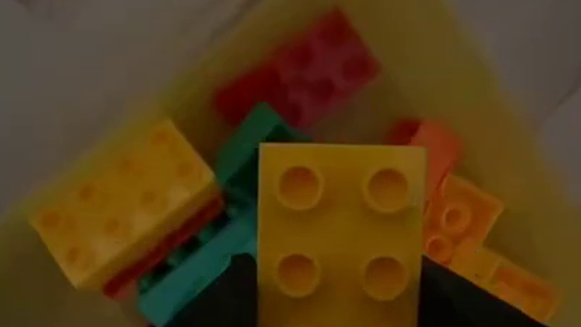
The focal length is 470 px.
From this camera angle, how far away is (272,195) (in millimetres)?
86

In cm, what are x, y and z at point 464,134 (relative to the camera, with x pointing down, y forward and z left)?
(-1.4, 22.8, -8.4)

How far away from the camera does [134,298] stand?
0.218 metres

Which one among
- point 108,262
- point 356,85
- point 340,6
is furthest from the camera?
point 340,6

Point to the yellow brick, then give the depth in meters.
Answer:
[340,289], 0.084 meters

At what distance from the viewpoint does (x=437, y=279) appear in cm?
8.7

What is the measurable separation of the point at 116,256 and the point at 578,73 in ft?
0.743

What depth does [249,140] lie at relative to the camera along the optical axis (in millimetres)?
179

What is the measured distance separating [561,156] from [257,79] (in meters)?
0.159

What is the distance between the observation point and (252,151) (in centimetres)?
17.5

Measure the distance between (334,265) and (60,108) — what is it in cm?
17.0

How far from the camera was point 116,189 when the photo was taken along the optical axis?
173 mm

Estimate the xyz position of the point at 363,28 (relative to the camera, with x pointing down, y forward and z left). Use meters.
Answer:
(-0.061, 0.216, -0.033)

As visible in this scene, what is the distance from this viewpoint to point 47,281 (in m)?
0.217

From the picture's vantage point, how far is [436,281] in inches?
3.38

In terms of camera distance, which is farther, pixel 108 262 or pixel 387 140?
pixel 387 140

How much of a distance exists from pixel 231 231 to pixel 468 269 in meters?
0.099

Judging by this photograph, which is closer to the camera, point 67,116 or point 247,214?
point 247,214
